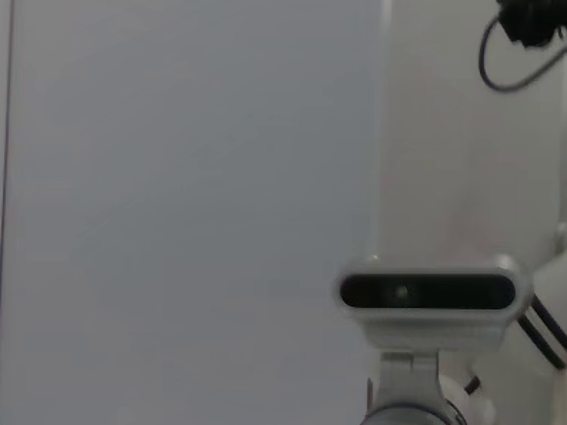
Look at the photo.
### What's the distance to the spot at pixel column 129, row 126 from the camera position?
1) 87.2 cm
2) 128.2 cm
1

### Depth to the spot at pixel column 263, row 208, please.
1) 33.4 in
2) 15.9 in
1

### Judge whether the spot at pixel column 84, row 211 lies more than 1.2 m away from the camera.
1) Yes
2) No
2

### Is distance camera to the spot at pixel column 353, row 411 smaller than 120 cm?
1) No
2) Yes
2

